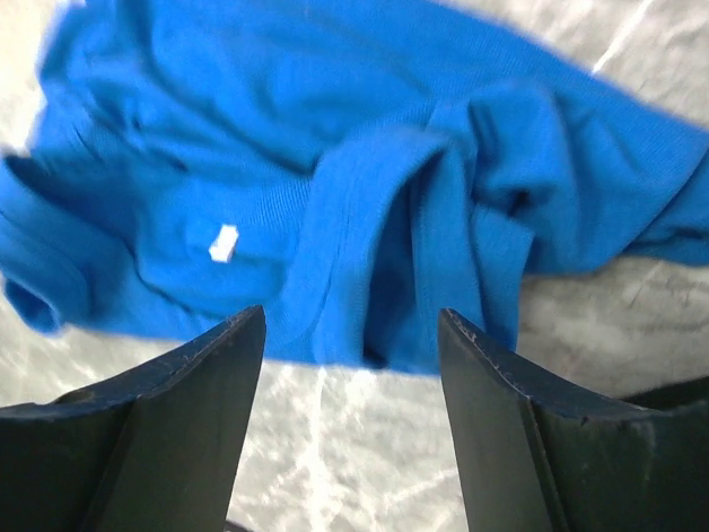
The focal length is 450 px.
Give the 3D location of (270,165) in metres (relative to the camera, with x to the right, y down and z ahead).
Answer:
(-0.040, -0.048, 0.212)

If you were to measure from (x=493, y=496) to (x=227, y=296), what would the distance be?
184mm

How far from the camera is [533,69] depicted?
0.19 m

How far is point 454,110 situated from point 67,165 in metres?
0.19

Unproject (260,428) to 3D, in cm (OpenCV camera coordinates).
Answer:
(-5.5, 9.5, 25.9)

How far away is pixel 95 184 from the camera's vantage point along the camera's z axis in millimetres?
232

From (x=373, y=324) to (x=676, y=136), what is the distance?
140 mm

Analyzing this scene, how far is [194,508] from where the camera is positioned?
92 millimetres

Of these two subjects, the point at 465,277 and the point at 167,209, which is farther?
the point at 167,209

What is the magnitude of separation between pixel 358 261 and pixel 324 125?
80 millimetres

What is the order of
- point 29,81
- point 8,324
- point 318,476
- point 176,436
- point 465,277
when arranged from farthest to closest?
point 8,324 > point 29,81 > point 318,476 > point 465,277 > point 176,436

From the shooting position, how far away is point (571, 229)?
164mm

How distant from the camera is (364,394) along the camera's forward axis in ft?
0.78

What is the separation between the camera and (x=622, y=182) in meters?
0.16

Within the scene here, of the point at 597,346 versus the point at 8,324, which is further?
the point at 8,324

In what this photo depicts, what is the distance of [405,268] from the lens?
0.19m

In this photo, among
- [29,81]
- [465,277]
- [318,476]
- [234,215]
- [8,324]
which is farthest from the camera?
[8,324]

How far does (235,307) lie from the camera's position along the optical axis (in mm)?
242

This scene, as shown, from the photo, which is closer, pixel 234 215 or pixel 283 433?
pixel 234 215

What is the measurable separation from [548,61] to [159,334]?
0.25m

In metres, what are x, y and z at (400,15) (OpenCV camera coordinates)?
(0.022, -0.123, 0.215)

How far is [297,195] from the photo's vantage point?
0.666ft

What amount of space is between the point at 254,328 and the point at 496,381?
7.8 cm
